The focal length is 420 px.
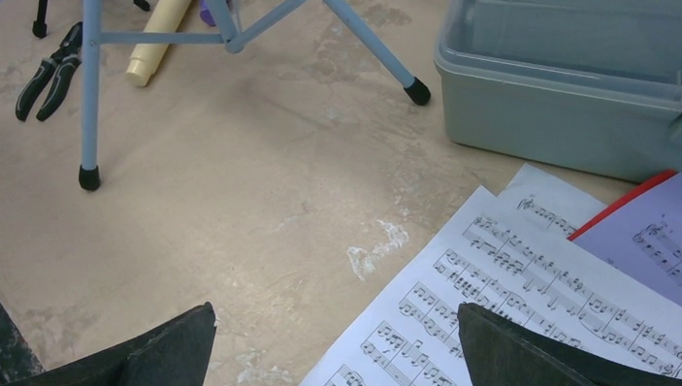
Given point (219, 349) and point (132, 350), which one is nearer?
point (132, 350)

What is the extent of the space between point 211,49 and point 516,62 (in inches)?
15.39

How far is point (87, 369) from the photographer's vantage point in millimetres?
82

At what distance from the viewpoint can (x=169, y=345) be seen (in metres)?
0.104

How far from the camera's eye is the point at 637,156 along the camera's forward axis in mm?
324

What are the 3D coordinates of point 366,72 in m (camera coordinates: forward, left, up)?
(0.480, -0.028, 0.136)

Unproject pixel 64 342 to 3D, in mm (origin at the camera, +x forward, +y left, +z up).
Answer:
(366, 247, -134)

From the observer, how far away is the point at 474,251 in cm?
34.9

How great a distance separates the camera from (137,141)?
48.0cm

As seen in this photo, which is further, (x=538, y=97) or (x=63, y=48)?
(x=63, y=48)

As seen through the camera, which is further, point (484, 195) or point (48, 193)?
point (48, 193)

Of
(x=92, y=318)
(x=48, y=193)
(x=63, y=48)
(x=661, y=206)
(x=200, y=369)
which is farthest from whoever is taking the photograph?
(x=63, y=48)

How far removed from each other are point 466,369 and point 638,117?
0.702 feet

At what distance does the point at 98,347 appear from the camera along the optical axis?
1.178ft

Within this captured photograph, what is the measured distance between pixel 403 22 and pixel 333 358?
393mm

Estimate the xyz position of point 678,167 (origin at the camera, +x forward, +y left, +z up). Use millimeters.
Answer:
(317, -257, 20)

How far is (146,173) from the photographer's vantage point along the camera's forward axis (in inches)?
17.83

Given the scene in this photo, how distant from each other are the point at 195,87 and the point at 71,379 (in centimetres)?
48.2

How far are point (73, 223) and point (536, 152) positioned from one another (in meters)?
0.459

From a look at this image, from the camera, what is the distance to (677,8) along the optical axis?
234 mm

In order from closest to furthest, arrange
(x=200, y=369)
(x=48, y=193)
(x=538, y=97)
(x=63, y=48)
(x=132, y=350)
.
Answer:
(x=132, y=350), (x=200, y=369), (x=538, y=97), (x=48, y=193), (x=63, y=48)

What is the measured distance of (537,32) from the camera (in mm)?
275

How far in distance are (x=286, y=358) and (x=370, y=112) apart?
0.843ft
